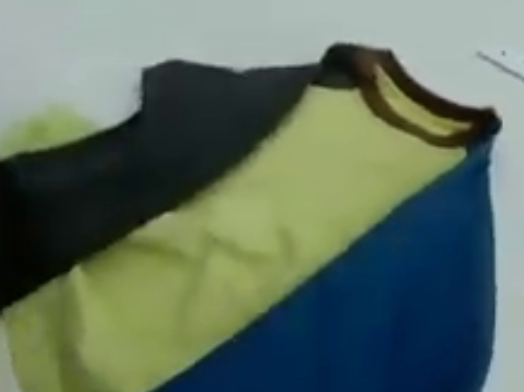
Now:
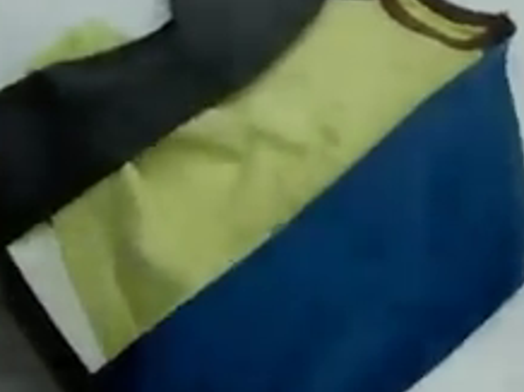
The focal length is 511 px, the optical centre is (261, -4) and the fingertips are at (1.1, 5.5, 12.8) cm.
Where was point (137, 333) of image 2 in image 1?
out of view
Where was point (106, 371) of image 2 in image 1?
out of view
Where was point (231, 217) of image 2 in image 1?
[179, 326]
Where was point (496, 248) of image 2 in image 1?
[452, 370]
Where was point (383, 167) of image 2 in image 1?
[347, 276]
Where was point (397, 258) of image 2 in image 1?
[345, 376]
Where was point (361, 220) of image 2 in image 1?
[311, 336]
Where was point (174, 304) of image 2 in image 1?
out of view
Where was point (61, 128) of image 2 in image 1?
[17, 222]
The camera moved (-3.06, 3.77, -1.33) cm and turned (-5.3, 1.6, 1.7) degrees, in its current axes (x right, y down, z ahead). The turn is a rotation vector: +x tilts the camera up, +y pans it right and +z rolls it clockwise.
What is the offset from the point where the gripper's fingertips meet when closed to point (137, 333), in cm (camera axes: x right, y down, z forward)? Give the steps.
In image 1: out of view, so can't triangulate
Depth: about 19.1 cm
Right of the camera: about -5.7 cm
Down from the camera: about 15.4 cm
From the fingertips = (right, down, depth) - fingertips = (-5.7, 15.4, 19.1) - (1.1, 5.5, 12.8) = (-6.8, 9.9, 6.3) cm
Between the fingers? no
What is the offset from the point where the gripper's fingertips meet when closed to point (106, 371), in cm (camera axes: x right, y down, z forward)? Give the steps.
In image 1: out of view, so can't triangulate
Depth: about 17.4 cm
Right of the camera: about -6.9 cm
Down from the camera: about 16.7 cm
From the fingertips = (right, down, depth) - fingertips = (-6.9, 16.7, 17.4) - (1.1, 5.5, 12.8) = (-8.0, 11.2, 4.6) cm
Between the fingers? no
